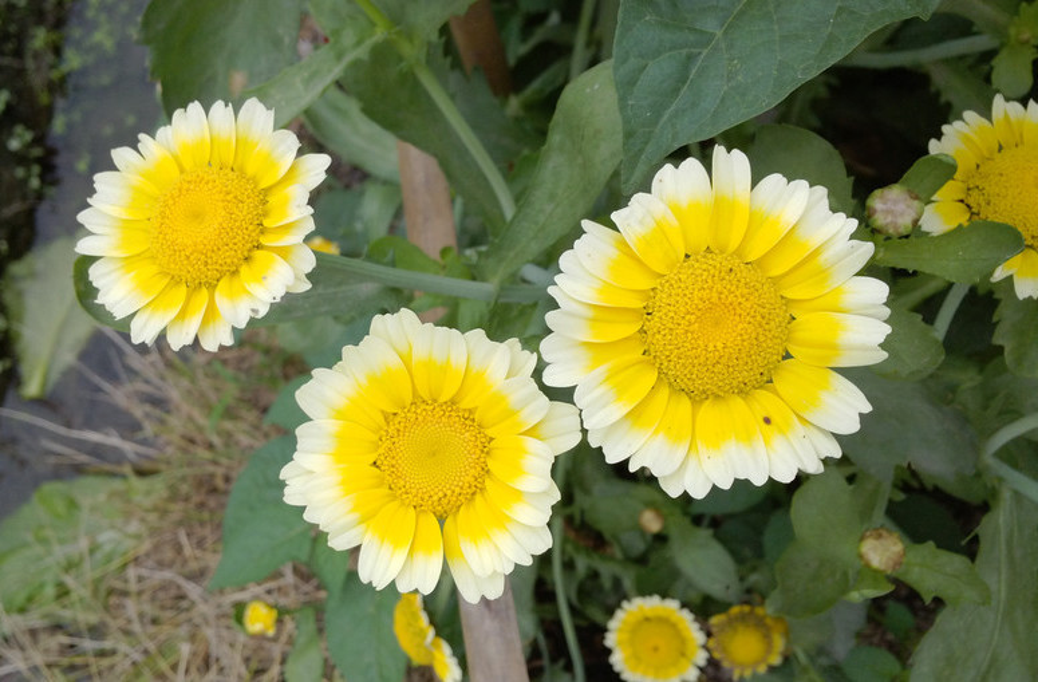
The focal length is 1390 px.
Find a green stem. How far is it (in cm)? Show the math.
Location: (922, 52)
Edge pixels: (840, 64), (1001, 43)
Size in pixels = √((1001 − 840)² + (64 − 43)²) = 162 px
True size ≈ 3.6 cm
Depth = focal length × true size / size in pixels = 1390 × 3.6 / 162 = 30.9 cm
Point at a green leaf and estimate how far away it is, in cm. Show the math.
Location: (561, 173)
Edge pixels: (500, 280), (610, 71)
Size in pixels = √((610 − 500)² + (280 − 71)²) = 236 px
True size ≈ 4.6 cm
Depth = focal length × true size / size in pixels = 1390 × 4.6 / 236 = 27.1 cm
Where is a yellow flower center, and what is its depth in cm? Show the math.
Location: (715, 326)
Edge pixels: (652, 290), (778, 362)
Size in pixels = √((778 − 652)² + (362 − 290)²) = 145 px
True size ≈ 2.4 cm
Depth = focal length × true size / size in pixels = 1390 × 2.4 / 145 = 23.0 cm
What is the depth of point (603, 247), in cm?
23.0
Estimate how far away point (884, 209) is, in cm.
24.2
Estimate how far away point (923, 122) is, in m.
0.370
